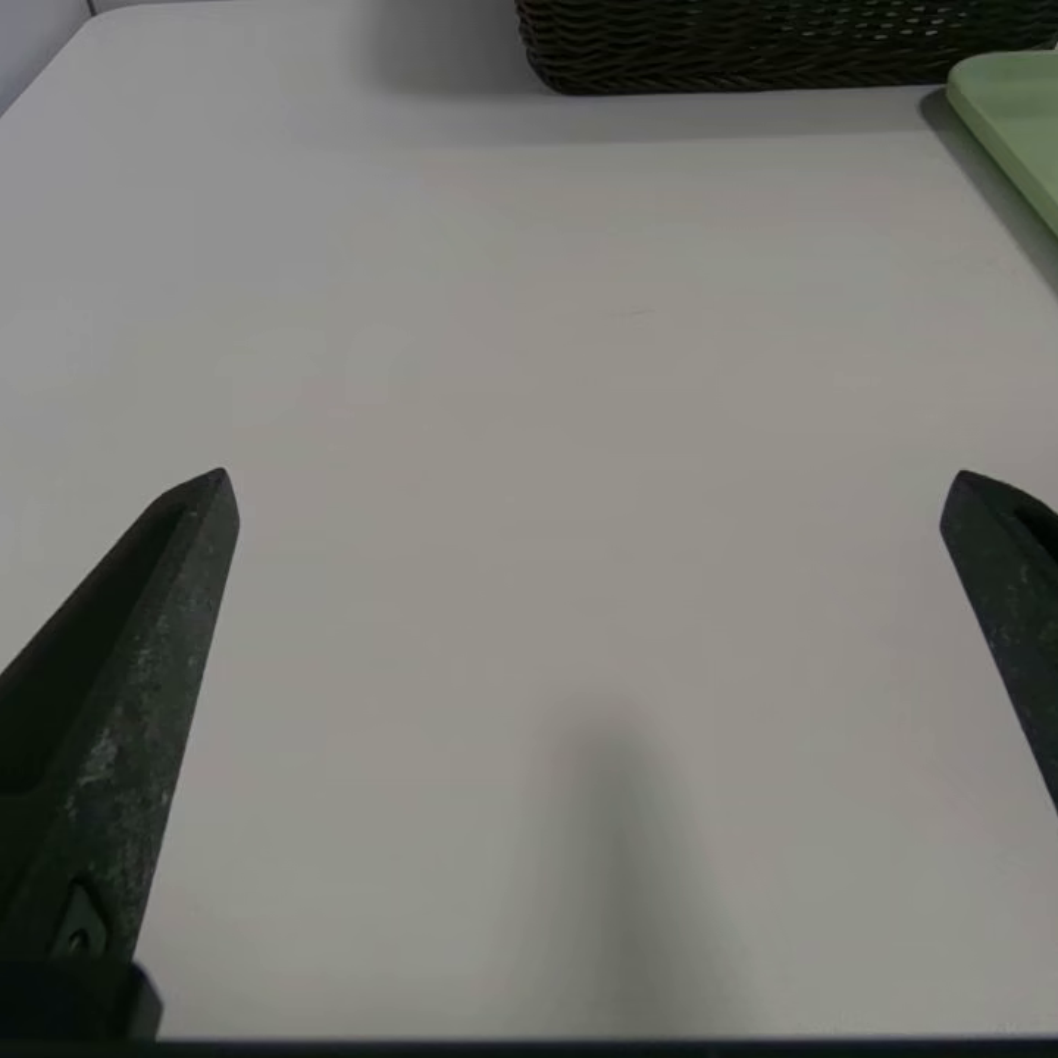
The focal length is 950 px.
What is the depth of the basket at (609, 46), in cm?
41.3
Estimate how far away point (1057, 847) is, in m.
0.179
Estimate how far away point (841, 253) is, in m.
0.328
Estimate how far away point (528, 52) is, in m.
0.431
